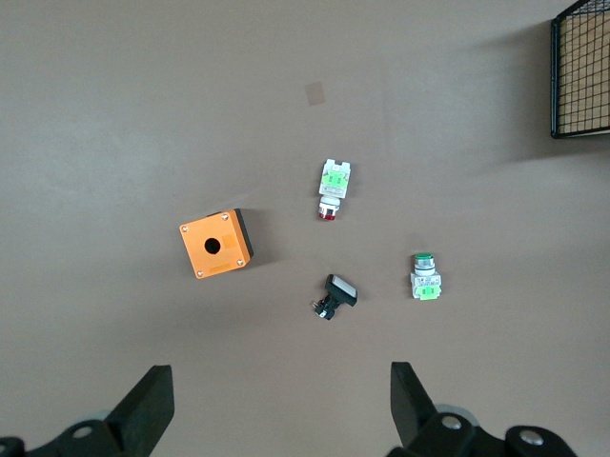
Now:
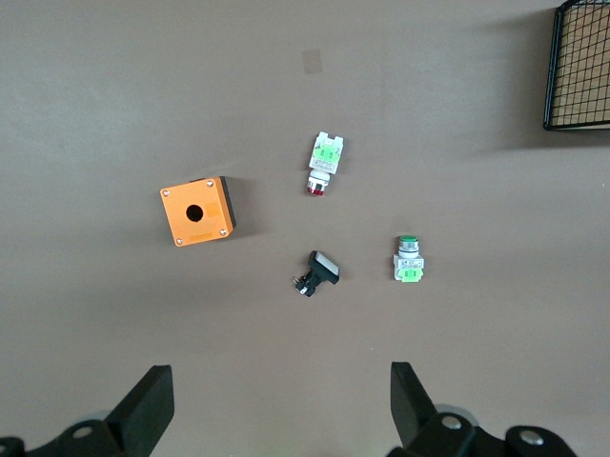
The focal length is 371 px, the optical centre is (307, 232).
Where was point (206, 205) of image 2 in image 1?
[223, 237]
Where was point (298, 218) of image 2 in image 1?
[313, 243]
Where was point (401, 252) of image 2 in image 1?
[417, 270]
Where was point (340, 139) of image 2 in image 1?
[347, 164]
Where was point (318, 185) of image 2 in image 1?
[329, 210]
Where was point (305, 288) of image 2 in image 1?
[324, 312]
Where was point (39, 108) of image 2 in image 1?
[69, 159]
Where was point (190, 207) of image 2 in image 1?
[208, 240]
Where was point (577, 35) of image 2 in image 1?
[574, 44]
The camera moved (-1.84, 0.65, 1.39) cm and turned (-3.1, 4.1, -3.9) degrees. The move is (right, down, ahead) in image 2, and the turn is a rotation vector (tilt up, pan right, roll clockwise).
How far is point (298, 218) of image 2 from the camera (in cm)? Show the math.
Match in image 1: (313, 243)
Lens distortion: small
Without the rotation = (313, 243) rotated by (3.1, -4.1, 3.9) degrees = (286, 222)
Disparity in x = 286 - 298 = -12 px
Pixels from centre = 286 - 307 = -21 px
Depth = (focal length × move right - pixels from centre × move ahead) / disparity = (371 × (-1.84) - (-21) × 1.39) / (-12) = (-682.64 - (-29.19)) / (-12) = -653.45 / (-12) = 54.5 cm
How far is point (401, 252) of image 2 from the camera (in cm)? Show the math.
Match in image 1: (417, 270)
Lens distortion: small
Without the rotation = (417, 270) rotated by (3.1, -4.1, 3.9) degrees = (386, 256)
Disparity in x = 386 - 401 = -15 px
Pixels from centre = 386 - 307 = 79 px
Depth = (focal length × move right - pixels from centre × move ahead) / disparity = (371 × (-1.84) - 79 × 1.39) / (-15) = (-682.64 - 109.81) / (-15) = -792.45 / (-15) = 52.8 cm
